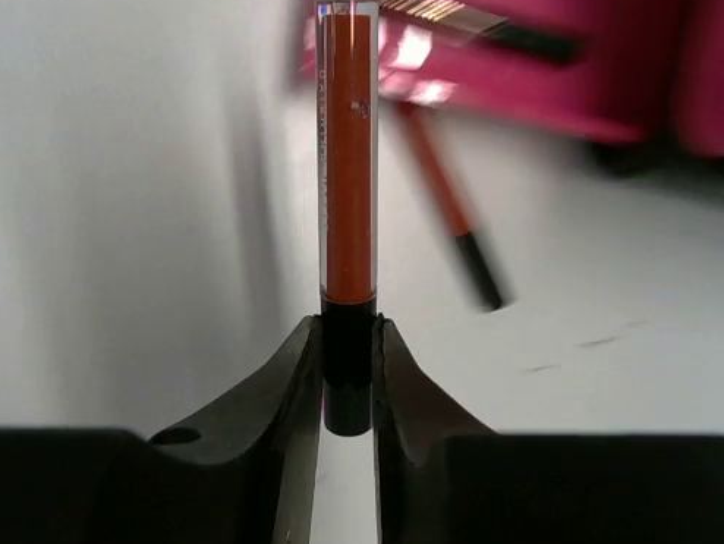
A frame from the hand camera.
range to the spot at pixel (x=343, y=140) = 126 millimeters
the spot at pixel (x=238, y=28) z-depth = 225 millimeters
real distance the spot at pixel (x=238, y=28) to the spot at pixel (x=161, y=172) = 64 millimeters
